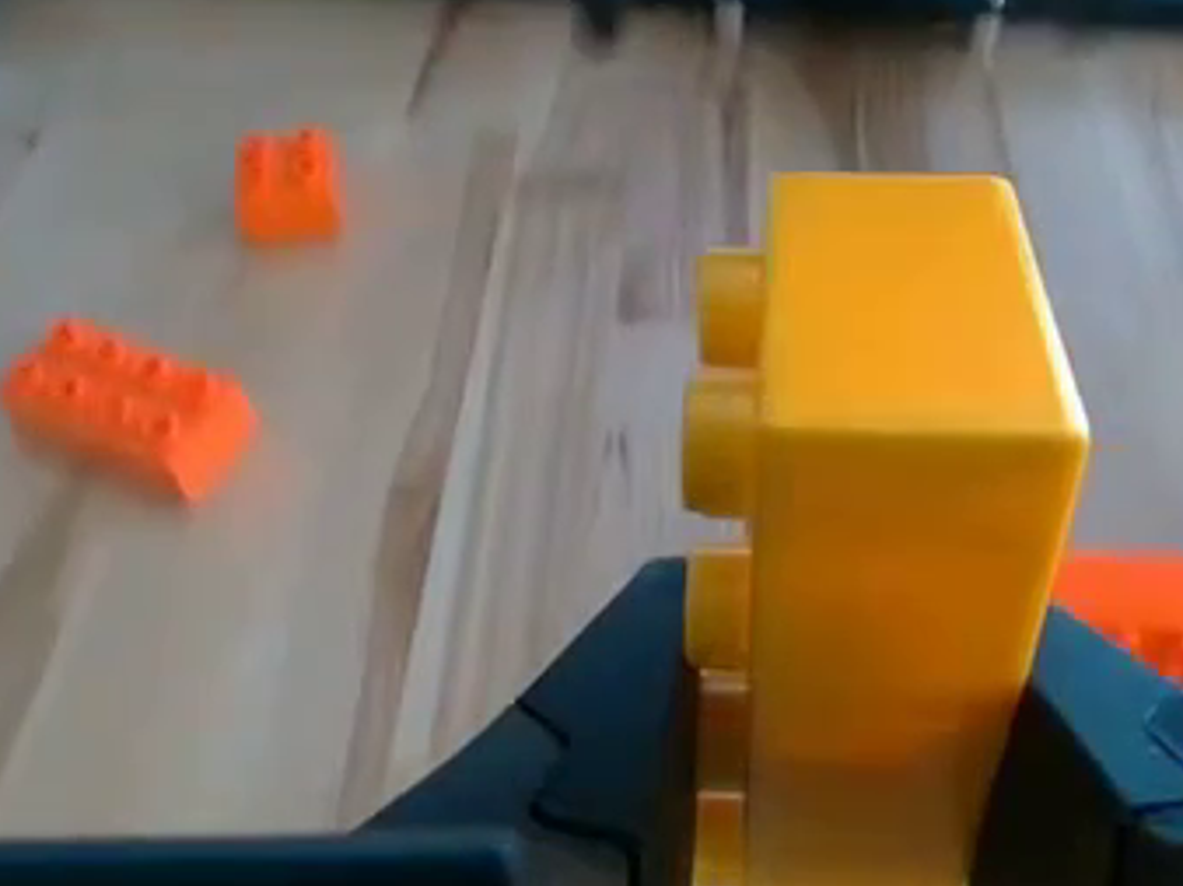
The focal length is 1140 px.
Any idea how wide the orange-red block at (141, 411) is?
Approximately 4 centimetres.

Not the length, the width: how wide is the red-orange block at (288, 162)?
3 centimetres or so.

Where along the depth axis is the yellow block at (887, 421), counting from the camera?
It's roughly 7 centimetres from the lens.

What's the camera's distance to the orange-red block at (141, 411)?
The depth is 32 centimetres.

